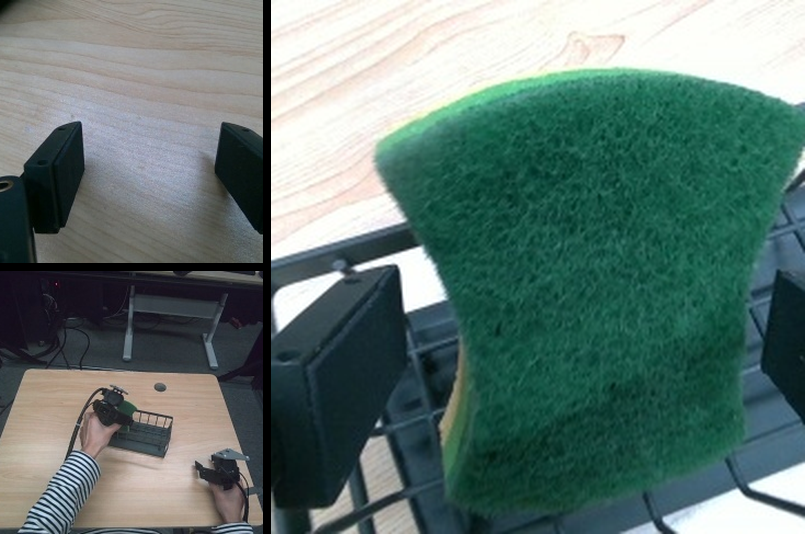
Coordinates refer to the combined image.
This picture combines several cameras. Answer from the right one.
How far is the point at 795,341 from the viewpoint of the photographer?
86mm

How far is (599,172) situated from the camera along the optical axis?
3.17 inches

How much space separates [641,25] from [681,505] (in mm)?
226

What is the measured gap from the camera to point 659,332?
94 mm

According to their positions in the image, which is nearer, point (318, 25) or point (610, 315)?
point (610, 315)

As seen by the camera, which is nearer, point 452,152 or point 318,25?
point 452,152

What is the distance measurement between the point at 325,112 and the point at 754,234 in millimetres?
215

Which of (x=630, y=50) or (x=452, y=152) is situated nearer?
(x=452, y=152)

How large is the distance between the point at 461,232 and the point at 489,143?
1.5 cm

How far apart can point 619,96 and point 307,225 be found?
18.1cm

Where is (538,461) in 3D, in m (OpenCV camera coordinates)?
(0.000, 0.041, 0.101)

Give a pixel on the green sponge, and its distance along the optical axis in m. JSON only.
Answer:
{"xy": [590, 292], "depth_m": 0.089}

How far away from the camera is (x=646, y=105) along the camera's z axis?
0.257ft

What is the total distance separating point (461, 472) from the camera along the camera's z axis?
10.1 cm

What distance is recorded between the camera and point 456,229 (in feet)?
0.265

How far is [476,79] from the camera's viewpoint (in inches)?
9.46

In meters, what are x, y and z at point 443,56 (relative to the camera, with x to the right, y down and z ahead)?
(-0.048, -0.107, 0.244)

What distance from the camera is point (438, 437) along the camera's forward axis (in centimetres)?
15.9
